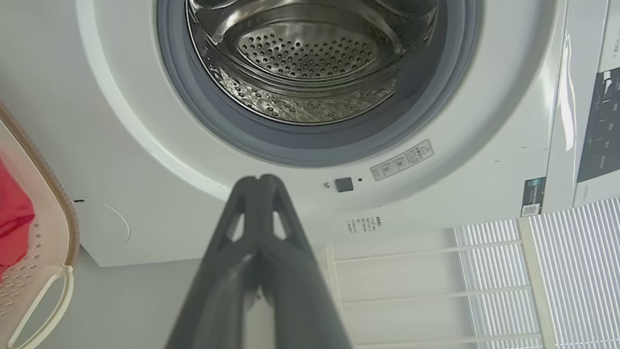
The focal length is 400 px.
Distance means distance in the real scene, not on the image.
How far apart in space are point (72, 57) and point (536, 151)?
0.554m

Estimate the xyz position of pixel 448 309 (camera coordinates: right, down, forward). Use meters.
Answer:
(0.639, 0.630, 1.921)

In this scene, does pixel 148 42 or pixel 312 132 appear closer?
pixel 148 42

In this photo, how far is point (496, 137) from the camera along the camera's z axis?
478mm

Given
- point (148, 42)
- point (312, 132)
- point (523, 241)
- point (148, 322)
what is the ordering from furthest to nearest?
point (523, 241), point (148, 322), point (312, 132), point (148, 42)

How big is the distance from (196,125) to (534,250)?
5.856 ft

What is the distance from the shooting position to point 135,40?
0.428 m

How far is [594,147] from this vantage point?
0.497 metres

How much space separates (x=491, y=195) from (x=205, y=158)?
0.381 m

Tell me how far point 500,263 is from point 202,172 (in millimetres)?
1725

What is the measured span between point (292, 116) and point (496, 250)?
1680 millimetres

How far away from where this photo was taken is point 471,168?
0.508 meters

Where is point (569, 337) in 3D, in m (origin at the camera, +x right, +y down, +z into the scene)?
(1.130, 0.712, 1.817)

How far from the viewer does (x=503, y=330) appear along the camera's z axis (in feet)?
6.050

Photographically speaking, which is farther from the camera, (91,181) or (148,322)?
(148,322)

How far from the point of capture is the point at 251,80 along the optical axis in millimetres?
485

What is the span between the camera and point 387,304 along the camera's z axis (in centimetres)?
199.8

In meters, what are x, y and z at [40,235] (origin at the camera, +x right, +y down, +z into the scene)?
(-0.339, 0.077, 0.469)

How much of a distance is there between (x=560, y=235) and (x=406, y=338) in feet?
2.784

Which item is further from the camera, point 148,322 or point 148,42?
point 148,322

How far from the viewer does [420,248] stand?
1.972 m

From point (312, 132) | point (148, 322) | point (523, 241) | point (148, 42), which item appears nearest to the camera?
point (148, 42)

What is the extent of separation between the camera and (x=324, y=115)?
520 millimetres
